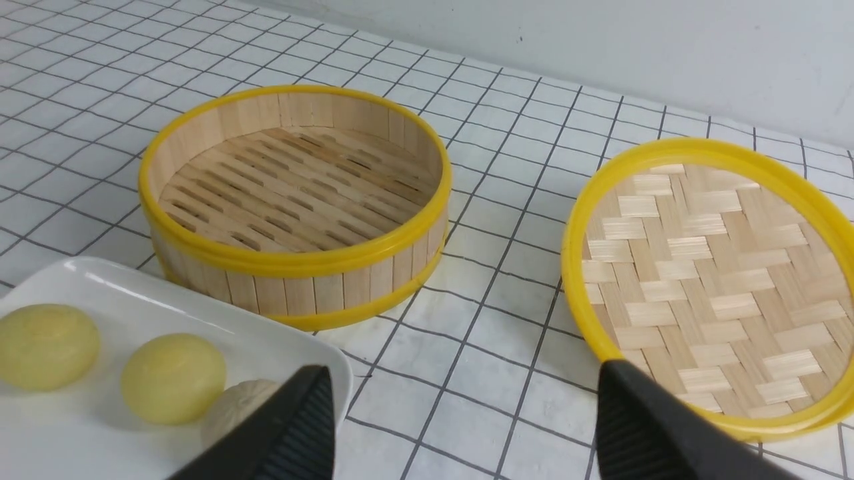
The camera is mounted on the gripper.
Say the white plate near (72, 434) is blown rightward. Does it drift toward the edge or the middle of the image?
the middle

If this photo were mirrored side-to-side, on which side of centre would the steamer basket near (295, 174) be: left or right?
right

